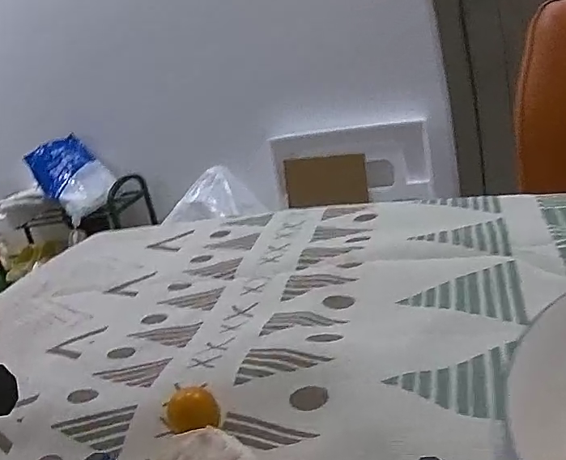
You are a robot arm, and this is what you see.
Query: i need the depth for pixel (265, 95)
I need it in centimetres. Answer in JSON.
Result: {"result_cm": 176.7}
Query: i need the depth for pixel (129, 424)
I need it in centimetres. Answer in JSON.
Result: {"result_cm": 28.2}
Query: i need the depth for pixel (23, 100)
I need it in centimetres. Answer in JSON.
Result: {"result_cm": 202.8}
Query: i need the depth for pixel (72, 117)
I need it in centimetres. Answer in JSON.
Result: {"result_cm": 199.5}
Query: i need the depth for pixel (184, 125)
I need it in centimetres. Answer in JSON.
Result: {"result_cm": 188.3}
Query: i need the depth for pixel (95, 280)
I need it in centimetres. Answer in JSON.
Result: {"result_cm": 49.1}
